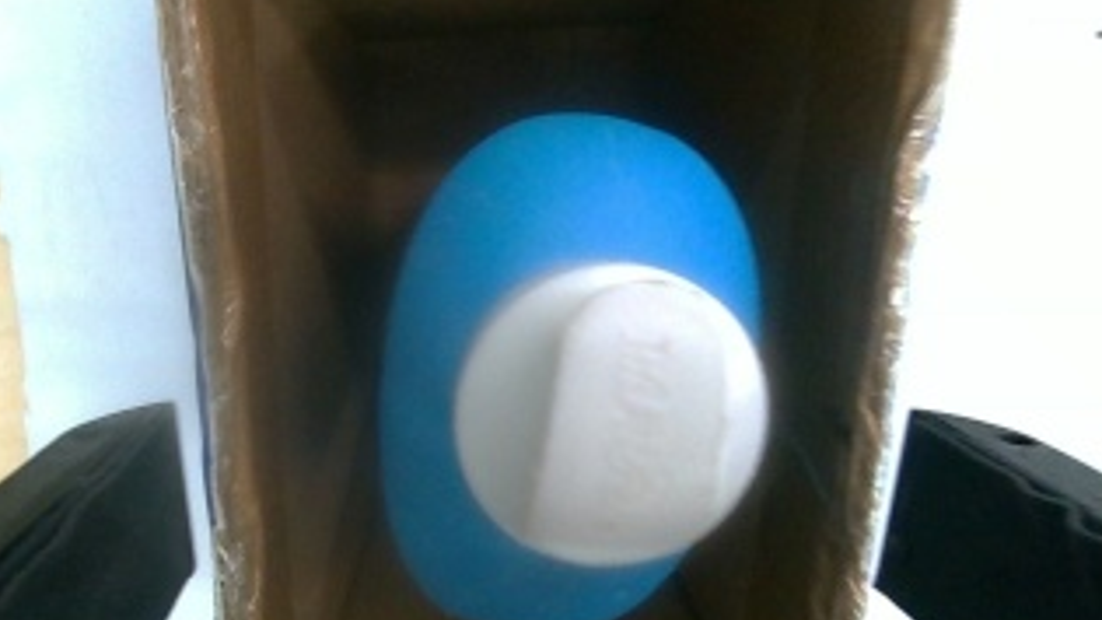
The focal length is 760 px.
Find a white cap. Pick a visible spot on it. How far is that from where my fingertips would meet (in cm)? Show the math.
Where the fingertips would meet: at (520, 432), depth ~ 11.4 cm
White cap: at (610, 397), depth ~ 7.2 cm
Ahead = object depth - fingertip depth = 7.2 - 11.4 = -4.2 cm
Right of the fingertips ~ 0.5 cm
Down from the fingertips ~ -0.6 cm
Distance = sqrt(ahead**2 + right**2 + down**2) = sqrt((-4.2)**2 + 0.5**2 + (-0.6)**2) = 4.3 cm
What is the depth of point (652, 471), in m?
0.075
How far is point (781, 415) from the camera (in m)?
0.130
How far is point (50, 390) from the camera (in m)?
0.290
